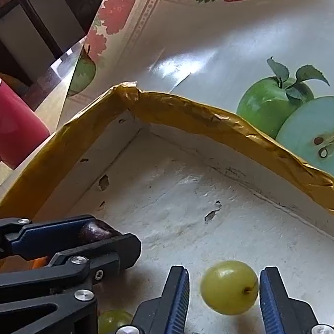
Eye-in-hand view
In this picture, how far from the camera is the green grape near column 229, row 286 in millimeters? A rough figure will do.
Answer: 110 millimetres
In this picture, how far from the camera is the spot at pixel column 248, row 127 in millimeters? A rough figure will do.
Answer: 144 millimetres
In this picture, how far from the camera is the spot at pixel column 303, row 210 in millimeters? A rough figure will do.
Answer: 139 millimetres
In this picture, how far from the camera is the spot at pixel column 86, row 42 in millimeters? A rough figure will do.
Answer: 280 millimetres
In this picture, how far from the camera is the spot at pixel column 274, row 328 in millimeters? A rough figure will do.
Answer: 77 millimetres
In this picture, how far from the camera is the spot at pixel column 213, row 99 in millimeters? A rough figure will do.
Answer: 206 millimetres
